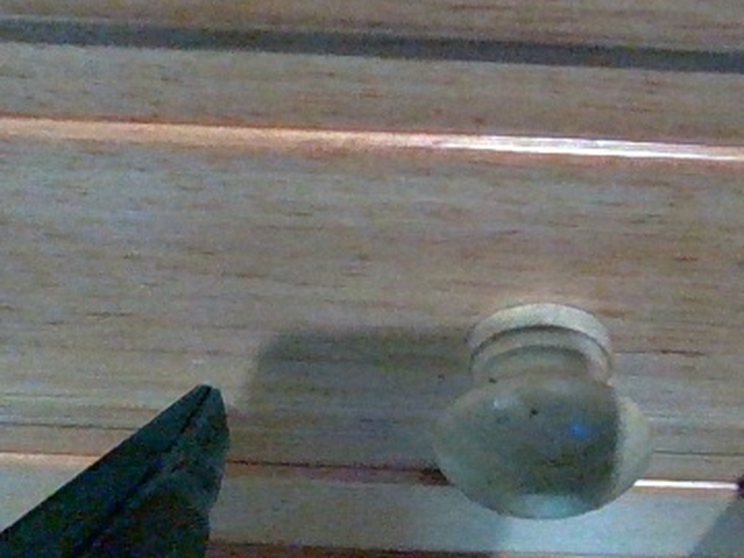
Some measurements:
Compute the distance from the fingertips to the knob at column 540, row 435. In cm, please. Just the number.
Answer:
1.6
